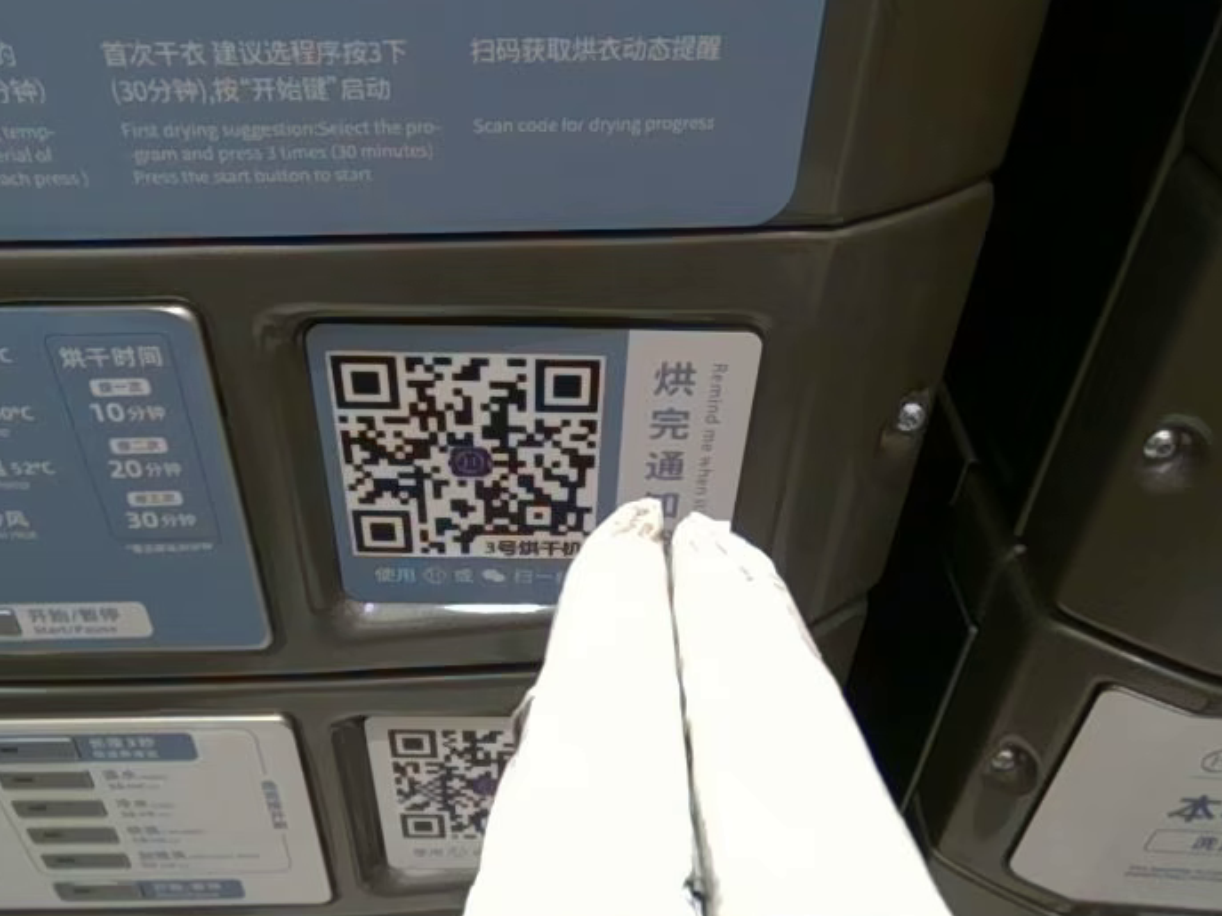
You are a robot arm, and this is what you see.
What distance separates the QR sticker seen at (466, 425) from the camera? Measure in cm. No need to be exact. 27
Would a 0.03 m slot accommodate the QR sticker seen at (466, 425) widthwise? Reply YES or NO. NO.
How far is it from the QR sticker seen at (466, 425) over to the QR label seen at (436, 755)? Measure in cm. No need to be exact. 12
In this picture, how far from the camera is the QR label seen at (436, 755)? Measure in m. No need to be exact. 0.36
